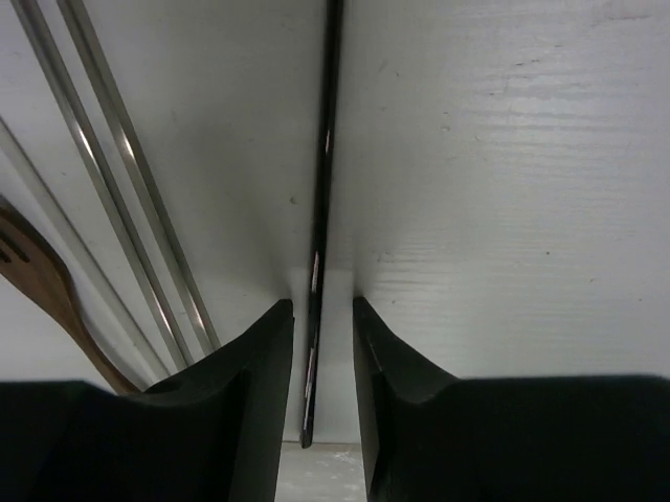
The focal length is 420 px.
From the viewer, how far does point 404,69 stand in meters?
0.09

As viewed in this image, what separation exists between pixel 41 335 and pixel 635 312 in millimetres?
237

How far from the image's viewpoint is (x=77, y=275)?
0.15 m

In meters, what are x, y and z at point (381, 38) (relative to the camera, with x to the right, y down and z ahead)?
(0.010, -0.046, 0.088)

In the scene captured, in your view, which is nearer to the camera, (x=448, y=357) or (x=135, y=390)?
(x=448, y=357)

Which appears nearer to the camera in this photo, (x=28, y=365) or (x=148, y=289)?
(x=148, y=289)

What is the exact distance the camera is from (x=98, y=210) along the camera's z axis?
127mm

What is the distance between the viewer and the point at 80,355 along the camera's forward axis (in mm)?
187

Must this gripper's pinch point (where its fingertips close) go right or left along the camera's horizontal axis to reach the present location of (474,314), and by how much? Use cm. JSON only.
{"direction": "right", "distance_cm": 5.5}

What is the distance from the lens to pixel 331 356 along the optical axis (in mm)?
173

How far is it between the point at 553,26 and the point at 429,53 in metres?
0.03

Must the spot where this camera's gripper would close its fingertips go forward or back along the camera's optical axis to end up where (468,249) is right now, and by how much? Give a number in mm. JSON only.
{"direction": "back", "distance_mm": 21}

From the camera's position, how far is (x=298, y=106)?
0.10m

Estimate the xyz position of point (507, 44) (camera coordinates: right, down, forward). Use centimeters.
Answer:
(3.6, -4.5, 8.7)

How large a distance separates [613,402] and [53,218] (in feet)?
0.50

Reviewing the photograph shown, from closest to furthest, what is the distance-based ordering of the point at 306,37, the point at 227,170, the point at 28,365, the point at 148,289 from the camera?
the point at 306,37
the point at 227,170
the point at 148,289
the point at 28,365

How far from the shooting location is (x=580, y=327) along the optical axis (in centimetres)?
15.0

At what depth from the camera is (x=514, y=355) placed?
16.4 cm

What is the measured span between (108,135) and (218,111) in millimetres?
32

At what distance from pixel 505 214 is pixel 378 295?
0.165 feet

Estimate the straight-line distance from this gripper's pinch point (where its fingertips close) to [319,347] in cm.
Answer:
2.8

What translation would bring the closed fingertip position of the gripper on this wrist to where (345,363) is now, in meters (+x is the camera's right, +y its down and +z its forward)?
(0.009, 0.027, 0.027)

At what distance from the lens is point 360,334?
108 millimetres

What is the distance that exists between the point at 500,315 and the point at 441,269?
0.03 metres

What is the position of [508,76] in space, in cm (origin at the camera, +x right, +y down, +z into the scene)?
(3.8, -4.0, 9.2)

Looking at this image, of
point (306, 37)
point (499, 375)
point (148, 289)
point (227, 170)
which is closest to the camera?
point (306, 37)
